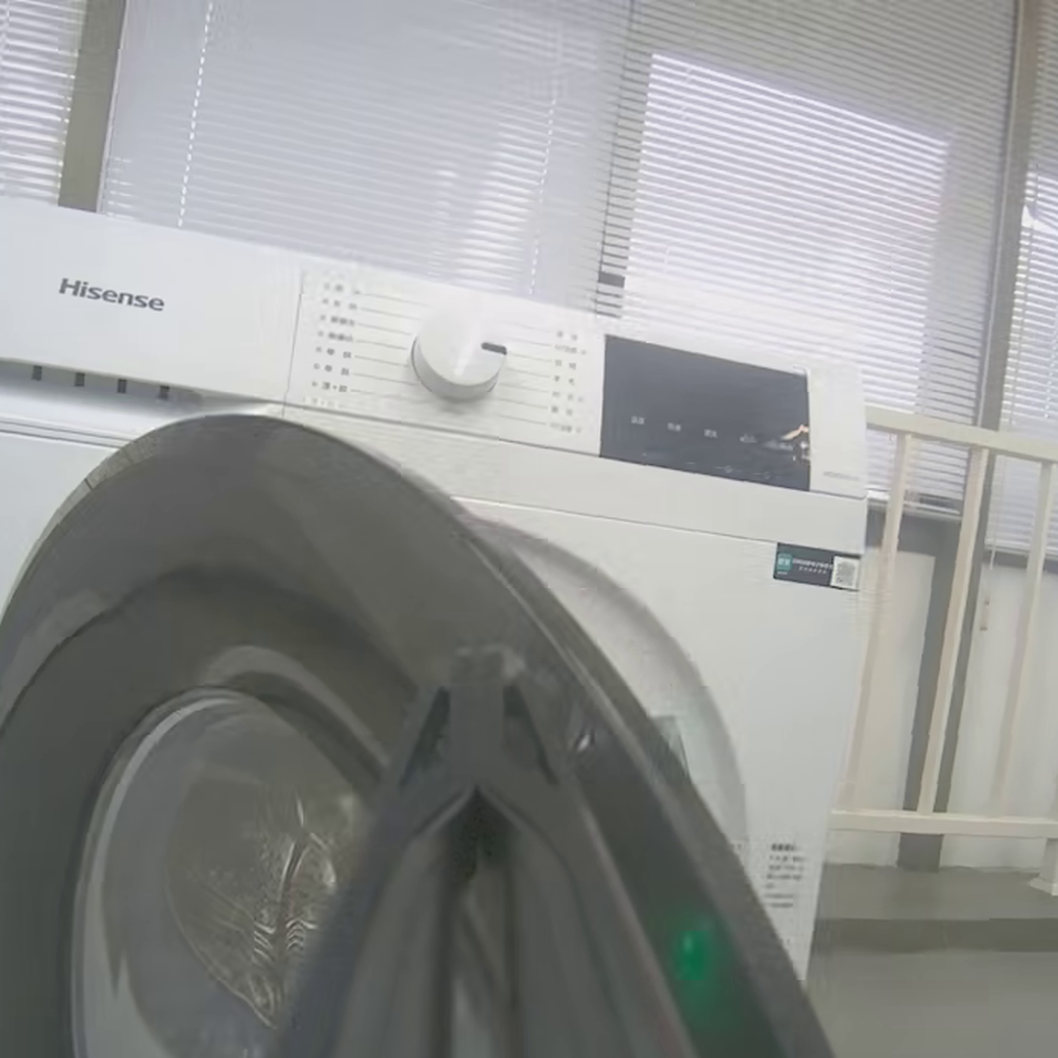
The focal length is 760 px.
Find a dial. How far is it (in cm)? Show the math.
Position in the image: (455, 349)
Edge pixels: (417, 337), (498, 373)
Size in the image = √((498 - 417)² + (373 - 337)²) = 89 px
Physical size ≈ 5.0 cm
Depth = focal length · physical size / size in the image = 760 · 5.0 / 89 = 42.7 cm
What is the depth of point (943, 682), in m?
1.344
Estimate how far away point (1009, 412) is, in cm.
140.5
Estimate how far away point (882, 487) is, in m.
1.249
